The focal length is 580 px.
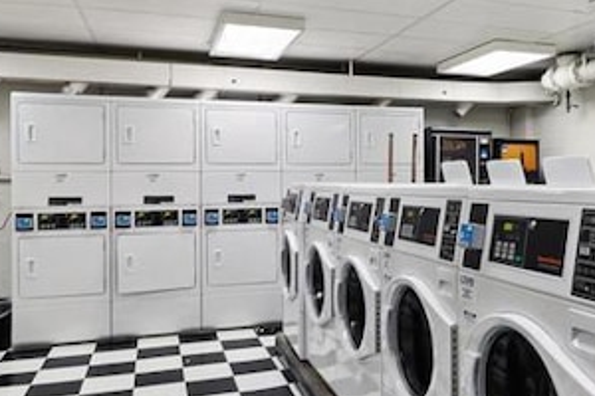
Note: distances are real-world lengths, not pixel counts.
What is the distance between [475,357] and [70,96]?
169 inches

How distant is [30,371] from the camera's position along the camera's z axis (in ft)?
14.2

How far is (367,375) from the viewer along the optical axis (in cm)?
259

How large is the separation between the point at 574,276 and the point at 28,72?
15.8 feet

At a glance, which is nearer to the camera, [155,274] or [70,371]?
[70,371]

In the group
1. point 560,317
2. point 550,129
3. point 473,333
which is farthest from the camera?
point 550,129

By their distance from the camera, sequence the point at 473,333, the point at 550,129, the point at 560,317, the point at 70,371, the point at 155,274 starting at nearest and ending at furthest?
the point at 560,317 < the point at 473,333 < the point at 70,371 < the point at 155,274 < the point at 550,129

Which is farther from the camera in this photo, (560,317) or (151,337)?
(151,337)

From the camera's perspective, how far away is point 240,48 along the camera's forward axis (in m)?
4.93

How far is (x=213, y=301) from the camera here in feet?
17.1

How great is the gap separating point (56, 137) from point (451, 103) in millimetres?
4122

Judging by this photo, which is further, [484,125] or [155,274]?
[484,125]

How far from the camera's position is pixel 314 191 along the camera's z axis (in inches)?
147

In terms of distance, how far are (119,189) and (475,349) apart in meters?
4.04

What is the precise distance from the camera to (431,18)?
4.17 meters

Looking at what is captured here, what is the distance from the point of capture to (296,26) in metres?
4.21

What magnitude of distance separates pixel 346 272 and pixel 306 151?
2648 mm

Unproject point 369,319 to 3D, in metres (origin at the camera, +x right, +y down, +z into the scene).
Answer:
(0.32, 0.52, 2.49)

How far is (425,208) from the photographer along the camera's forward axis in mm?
2103

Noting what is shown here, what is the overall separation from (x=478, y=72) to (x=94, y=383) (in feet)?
14.1

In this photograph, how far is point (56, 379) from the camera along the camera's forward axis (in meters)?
4.14

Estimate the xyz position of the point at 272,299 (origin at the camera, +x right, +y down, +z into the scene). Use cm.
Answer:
(-19, 92, 535)

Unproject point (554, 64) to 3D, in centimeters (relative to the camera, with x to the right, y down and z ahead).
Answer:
(254, -133, 538)
